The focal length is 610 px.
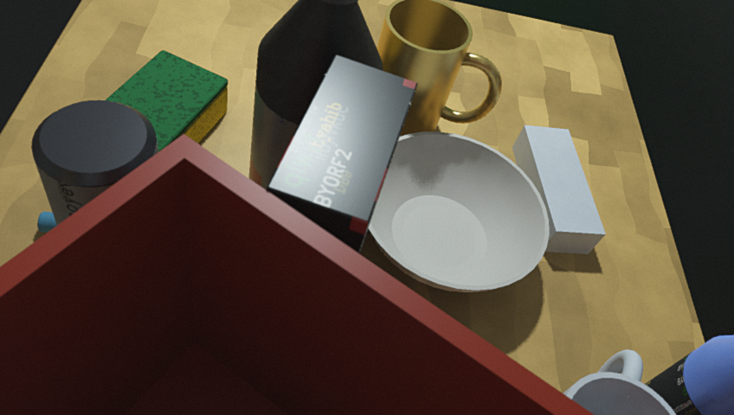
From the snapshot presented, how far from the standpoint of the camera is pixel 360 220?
0.760 ft

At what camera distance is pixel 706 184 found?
66.17 inches

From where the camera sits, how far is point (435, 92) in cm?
45.8

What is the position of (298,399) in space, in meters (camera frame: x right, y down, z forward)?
(-0.037, 0.102, 0.326)

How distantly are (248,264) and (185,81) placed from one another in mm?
238

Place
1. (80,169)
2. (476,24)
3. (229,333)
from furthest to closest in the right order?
(476,24)
(229,333)
(80,169)

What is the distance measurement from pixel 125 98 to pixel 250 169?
11.0 centimetres

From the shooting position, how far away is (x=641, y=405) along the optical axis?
1.048 ft

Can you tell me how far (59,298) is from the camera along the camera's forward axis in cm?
21.7

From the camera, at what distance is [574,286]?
1.474ft

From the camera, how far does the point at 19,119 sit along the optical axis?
442mm

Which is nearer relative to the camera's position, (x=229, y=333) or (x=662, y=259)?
(x=229, y=333)

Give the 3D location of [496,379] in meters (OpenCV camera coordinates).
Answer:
(0.044, 0.058, 0.208)

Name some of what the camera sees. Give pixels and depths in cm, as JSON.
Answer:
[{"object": "block", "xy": [560, 188], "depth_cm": 46.9}, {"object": "mug", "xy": [430, 65], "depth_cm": 43.4}, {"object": "bowl", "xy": [459, 214], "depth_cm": 46.4}]

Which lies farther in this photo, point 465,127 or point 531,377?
point 465,127

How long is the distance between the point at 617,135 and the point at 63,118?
466 millimetres

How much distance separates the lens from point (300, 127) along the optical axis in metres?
0.254

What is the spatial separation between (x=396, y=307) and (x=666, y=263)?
34.8cm
